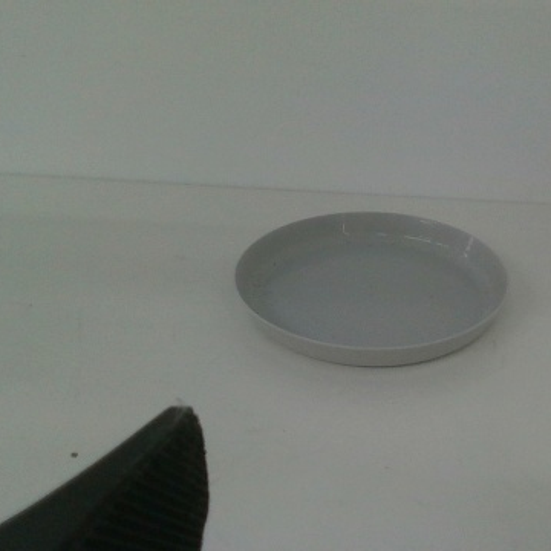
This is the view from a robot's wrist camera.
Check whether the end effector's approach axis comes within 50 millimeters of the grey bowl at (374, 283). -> No.
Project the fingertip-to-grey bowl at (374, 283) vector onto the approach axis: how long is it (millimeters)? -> 353 millimeters.
